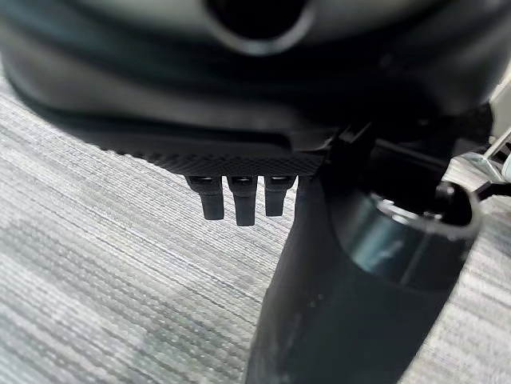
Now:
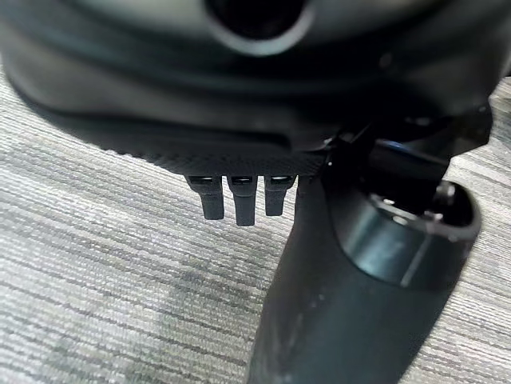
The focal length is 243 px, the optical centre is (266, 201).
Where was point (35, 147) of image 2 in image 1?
[31, 228]
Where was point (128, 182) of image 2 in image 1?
[110, 279]
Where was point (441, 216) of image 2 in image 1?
on the gripper
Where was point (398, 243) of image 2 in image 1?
moved
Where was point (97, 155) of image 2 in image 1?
[89, 244]
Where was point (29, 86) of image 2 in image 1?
on the gripper
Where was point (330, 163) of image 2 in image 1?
on the gripper
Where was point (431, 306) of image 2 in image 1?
on the gripper
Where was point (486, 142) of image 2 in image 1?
on the gripper
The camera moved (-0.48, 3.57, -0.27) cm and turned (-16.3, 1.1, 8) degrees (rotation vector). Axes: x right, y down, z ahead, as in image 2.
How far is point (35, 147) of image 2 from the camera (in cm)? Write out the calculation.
Same point in image 1: (31, 228)
Lens distortion: small
Corrected for the turn = (31, 228) rotated by (16.3, -1.1, -8) degrees = (26, 192)
Shift in y = 192 - 147 = 45 px
Pixels from centre = 192 - 201 = -9 px
Depth = (focal length × move down - pixels from centre × move ahead) / shift = (243 × 3.57 - (-9) × (-0.27)) / 45 = (867.51 - 2.43) / 45 = 865.08 / 45 = 19.2 cm
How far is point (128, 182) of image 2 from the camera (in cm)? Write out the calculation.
Same point in image 1: (110, 279)
Lens distortion: small
Corrected for the turn = (110, 279) rotated by (16.3, -1.1, -8) degrees = (120, 228)
Shift in y = 228 - 182 = 46 px
Pixels from centre = 228 - 201 = 27 px
Depth = (focal length × move down - pixels from centre × move ahead) / shift = (243 × 3.57 - 27 × (-0.27)) / 46 = (867.51 - (-7.29)) / 46 = 874.8 / 46 = 19.0 cm
